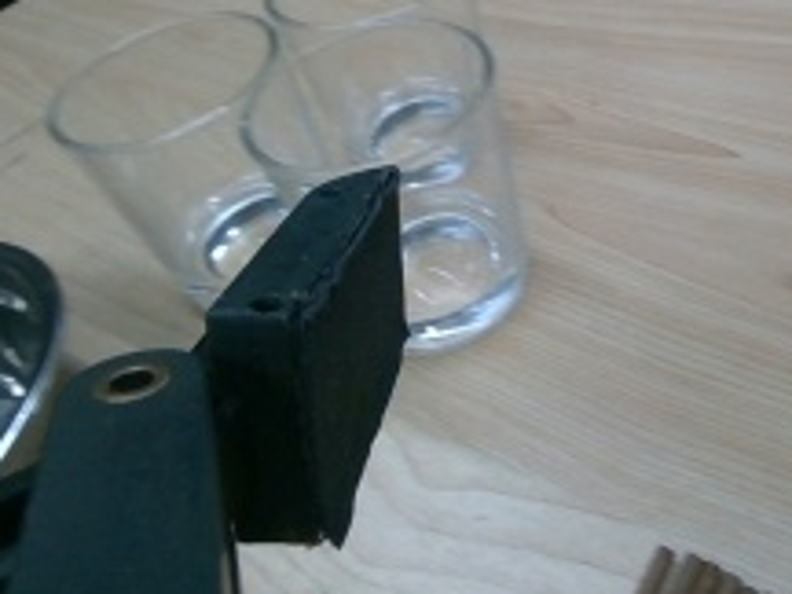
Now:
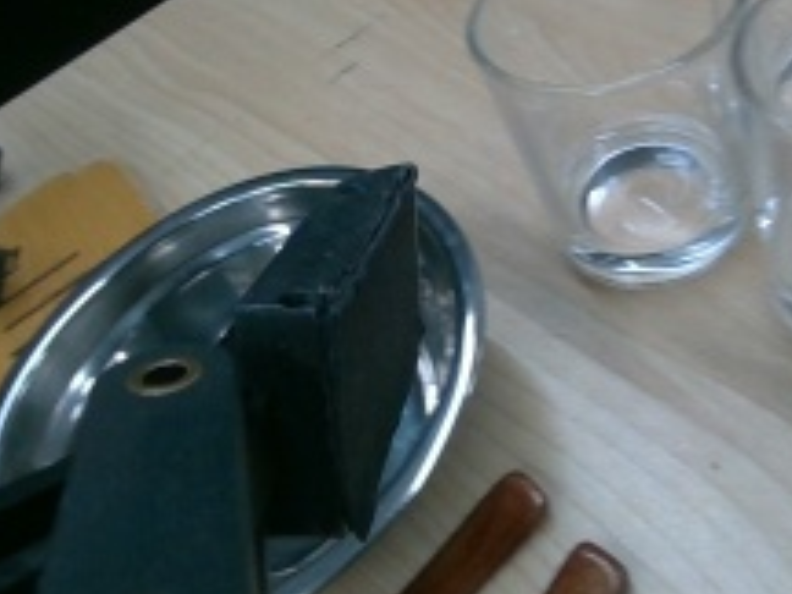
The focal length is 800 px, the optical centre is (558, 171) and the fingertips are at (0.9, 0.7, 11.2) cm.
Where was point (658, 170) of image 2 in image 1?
[271, 217]
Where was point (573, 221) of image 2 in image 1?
[193, 269]
